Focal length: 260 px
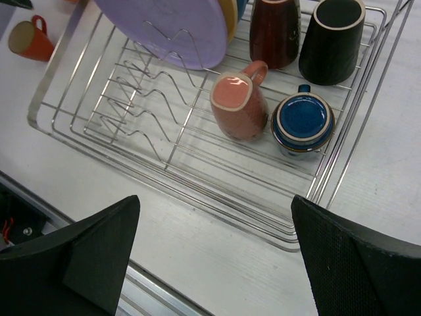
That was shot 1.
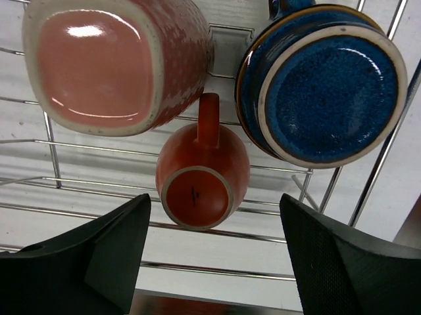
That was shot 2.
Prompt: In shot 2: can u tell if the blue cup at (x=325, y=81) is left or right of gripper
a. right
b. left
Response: a

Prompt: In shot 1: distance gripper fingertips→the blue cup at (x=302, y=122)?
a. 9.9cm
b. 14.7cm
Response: b

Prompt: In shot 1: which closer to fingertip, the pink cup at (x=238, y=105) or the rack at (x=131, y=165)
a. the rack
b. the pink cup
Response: b

